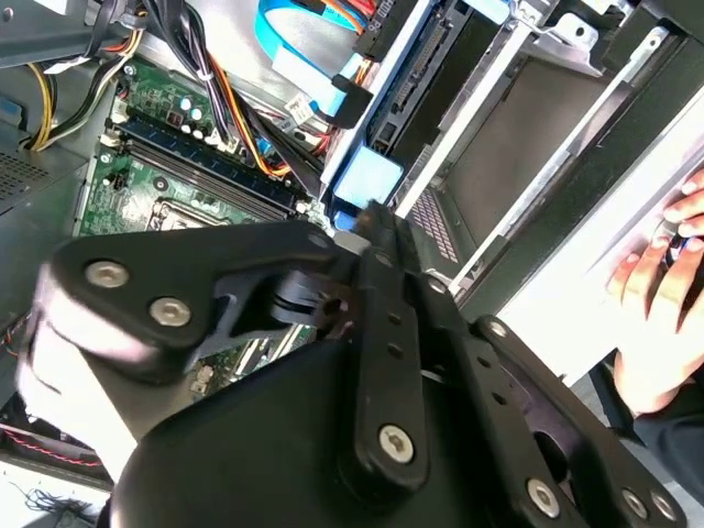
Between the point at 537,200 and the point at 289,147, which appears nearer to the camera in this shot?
the point at 537,200

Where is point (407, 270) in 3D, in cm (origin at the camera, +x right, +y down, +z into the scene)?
(1.7, 0.3, 13.3)

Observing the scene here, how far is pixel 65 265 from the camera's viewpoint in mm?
68

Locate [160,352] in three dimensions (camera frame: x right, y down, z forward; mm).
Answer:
(-29, 14, 65)

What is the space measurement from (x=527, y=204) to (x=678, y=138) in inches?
9.91

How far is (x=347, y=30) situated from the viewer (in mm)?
304

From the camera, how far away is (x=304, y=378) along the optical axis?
77 mm

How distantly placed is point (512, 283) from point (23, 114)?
1.206 feet

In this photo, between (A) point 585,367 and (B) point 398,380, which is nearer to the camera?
(B) point 398,380

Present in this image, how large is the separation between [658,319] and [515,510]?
39.2cm

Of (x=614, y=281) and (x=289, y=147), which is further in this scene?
(x=614, y=281)

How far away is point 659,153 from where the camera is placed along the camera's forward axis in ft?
1.151

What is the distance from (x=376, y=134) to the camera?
0.191 m

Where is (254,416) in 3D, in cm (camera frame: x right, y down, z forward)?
(-1.4, 2.3, 6.5)

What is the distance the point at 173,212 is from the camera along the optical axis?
0.356 metres

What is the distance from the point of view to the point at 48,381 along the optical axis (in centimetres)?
7.3

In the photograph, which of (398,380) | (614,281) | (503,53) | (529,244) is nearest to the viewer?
(398,380)

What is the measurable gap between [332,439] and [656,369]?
46.0 centimetres

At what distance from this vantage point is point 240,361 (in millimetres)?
354

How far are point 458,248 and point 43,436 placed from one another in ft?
0.993

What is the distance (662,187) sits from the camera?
1.200 ft

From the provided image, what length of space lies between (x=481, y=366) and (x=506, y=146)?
0.714 feet

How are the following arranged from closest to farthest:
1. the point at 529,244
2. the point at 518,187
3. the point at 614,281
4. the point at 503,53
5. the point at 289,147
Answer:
1. the point at 503,53
2. the point at 529,244
3. the point at 518,187
4. the point at 289,147
5. the point at 614,281
